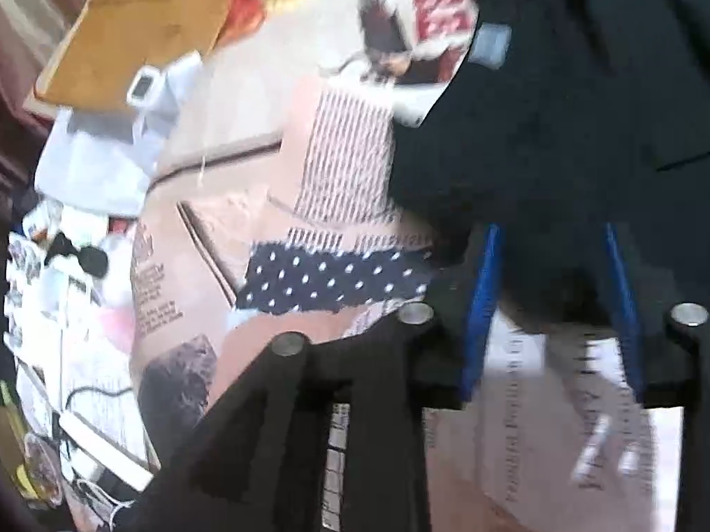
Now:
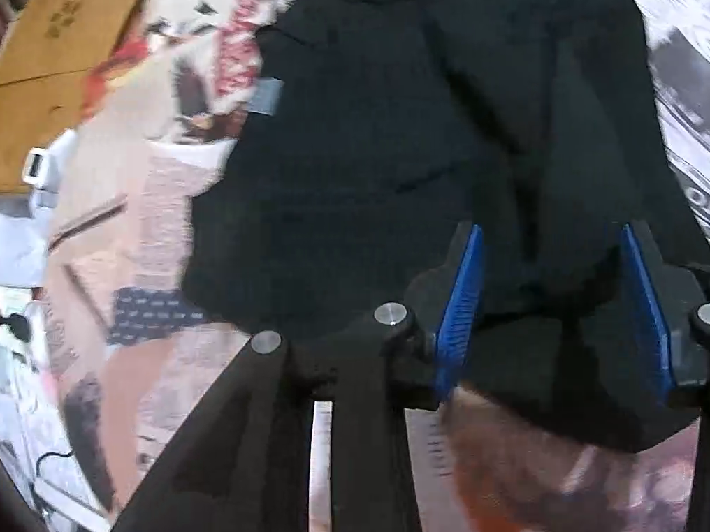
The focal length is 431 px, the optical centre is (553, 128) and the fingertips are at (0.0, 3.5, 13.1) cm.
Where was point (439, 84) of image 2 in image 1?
[690, 61]
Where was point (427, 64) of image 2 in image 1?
[677, 39]
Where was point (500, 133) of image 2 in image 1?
out of view
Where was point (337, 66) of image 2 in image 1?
[572, 27]
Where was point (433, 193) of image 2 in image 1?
[699, 175]
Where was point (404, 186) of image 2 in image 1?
[668, 164]
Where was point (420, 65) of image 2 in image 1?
[668, 39]
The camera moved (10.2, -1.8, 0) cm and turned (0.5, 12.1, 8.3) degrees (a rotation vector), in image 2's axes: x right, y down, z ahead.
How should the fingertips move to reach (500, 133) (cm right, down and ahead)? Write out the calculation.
Same point in image 1: out of view, so can't triangulate
Estimated depth ≈ 26.3 cm
Right of the camera = (x - centre x) · depth / focal length = (500 - 553) · 26.3 / 431 = -3.2 cm
Down from the camera = (y - centre y) · depth / focal length = (133 - 128) · 26.3 / 431 = 0.3 cm
Offset = (right, down, depth) - fingertips = (-3.2, 0.3, 26.3) - (0.0, 3.5, 13.1) = (-3.2, -3.2, 13.2) cm
Between the fingers? no
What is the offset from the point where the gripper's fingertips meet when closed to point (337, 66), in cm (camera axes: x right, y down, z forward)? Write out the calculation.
Same point in image 1: (572, 27)
Lens distortion: too large to triangulate
Estimated depth ≈ 27.4 cm
Right of the camera ≈ -15.2 cm
Down from the camera ≈ -4.4 cm
Offset = (right, down, depth) - fingertips = (-15.2, -4.4, 27.4) - (0.0, 3.5, 13.1) = (-15.2, -7.9, 14.3) cm
Between the fingers? no
